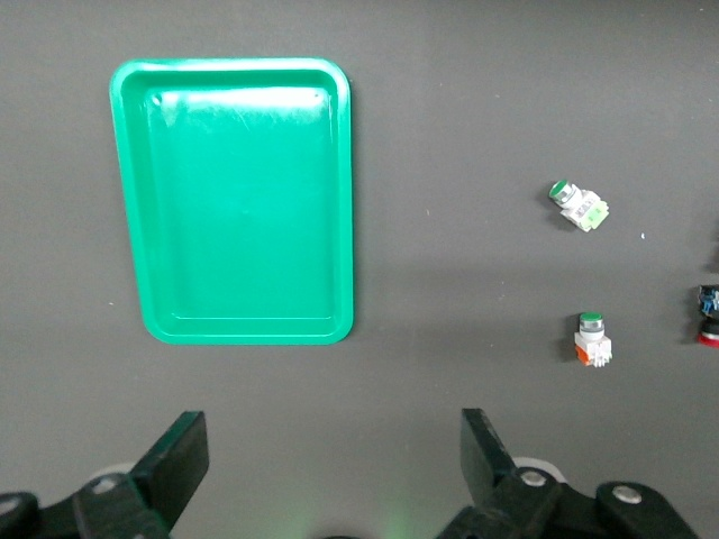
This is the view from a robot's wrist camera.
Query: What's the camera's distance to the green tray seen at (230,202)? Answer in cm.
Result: The camera is 53 centimetres from the green tray seen at (230,202).
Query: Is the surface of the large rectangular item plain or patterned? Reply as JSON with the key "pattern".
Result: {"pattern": "plain"}
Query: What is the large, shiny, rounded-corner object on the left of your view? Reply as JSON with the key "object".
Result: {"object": "tray"}
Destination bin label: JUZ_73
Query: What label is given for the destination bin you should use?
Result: The destination bin label is JUZ_73.
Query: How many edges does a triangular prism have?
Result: Nine edges
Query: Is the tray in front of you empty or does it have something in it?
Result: The tray is empty.
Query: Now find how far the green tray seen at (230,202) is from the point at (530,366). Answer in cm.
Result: About 44 centimetres, straight-line.
